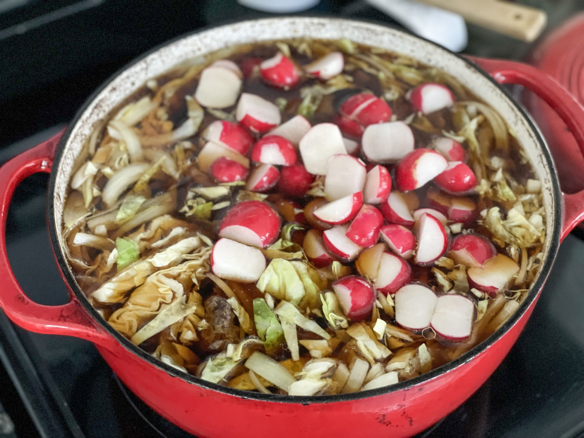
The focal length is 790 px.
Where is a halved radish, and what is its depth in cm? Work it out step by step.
Location: (251, 224)
Opposite edges: (221, 222), (279, 225)
Span in the image = sqrt((279 - 221)^2 + (225 - 222)^2) = 58 px
True span ≈ 3.1 cm
Distance = focal length * true span / span in the image = 790 * 3.1 / 58 = 42.2 cm
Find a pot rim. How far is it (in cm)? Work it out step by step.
Location: (338, 396)
Opposite edges: (51, 231), (552, 260)
Span in the image = sqrt((552 - 51)^2 + (260 - 231)^2) = 502 px
True span ≈ 23.7 cm
Distance = focal length * true span / span in the image = 790 * 23.7 / 502 = 37.3 cm
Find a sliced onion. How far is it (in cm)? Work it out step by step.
Location: (269, 370)
Opposite edges: (248, 358), (292, 383)
Span in the image = sqrt((292 - 248)^2 + (383 - 358)^2) = 51 px
True span ≈ 2.4 cm
Distance = focal length * true span / span in the image = 790 * 2.4 / 51 = 37.2 cm
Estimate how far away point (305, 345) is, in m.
0.395
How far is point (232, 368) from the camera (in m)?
0.388
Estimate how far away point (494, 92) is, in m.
0.482
